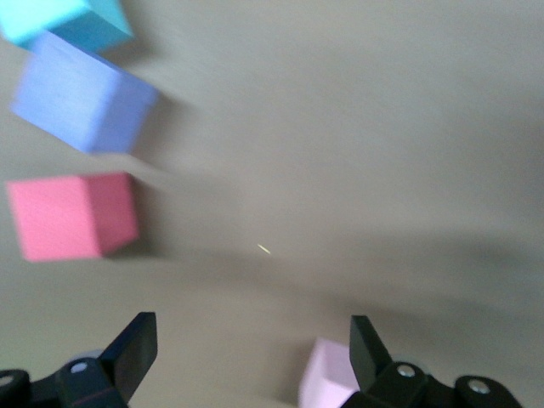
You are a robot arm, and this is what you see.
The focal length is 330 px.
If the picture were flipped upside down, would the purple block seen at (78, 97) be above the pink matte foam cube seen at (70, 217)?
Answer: No.
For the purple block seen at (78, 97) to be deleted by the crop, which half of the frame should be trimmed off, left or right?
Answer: Left.
